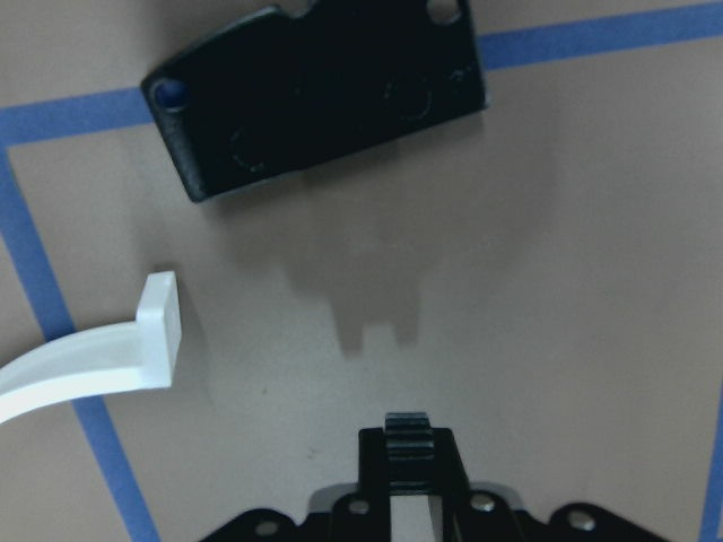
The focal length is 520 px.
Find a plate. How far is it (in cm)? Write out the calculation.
Position in the image: (327, 96)
Edges: (158, 129), (473, 29)
Span in the image = sqrt((473 - 158)^2 + (129 - 29)^2) = 330 px
Real span ≈ 8.7 cm
Depth = focal length * real span / span in the image = 520 * 8.7 / 330 = 13.7 cm
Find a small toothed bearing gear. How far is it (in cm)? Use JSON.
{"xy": [409, 436], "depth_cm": 14.8}
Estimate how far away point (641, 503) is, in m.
0.24
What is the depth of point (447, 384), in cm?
19.5
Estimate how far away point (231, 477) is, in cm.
19.4
